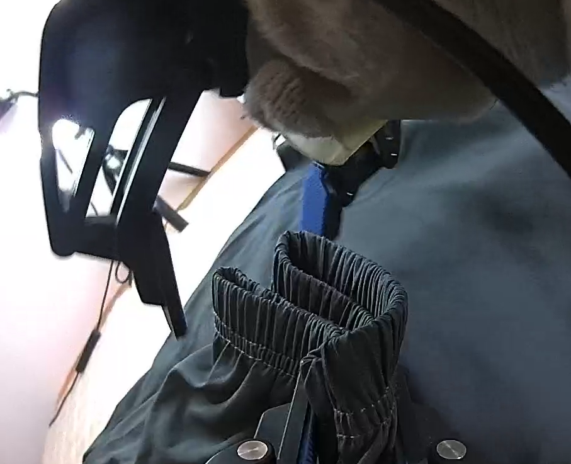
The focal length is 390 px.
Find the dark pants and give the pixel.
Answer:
[517, 311]

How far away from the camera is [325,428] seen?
0.085 meters

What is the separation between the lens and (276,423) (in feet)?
0.280

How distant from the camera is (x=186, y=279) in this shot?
0.402 metres

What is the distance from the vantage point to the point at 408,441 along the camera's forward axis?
0.072 metres

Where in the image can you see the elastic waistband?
(318, 299)
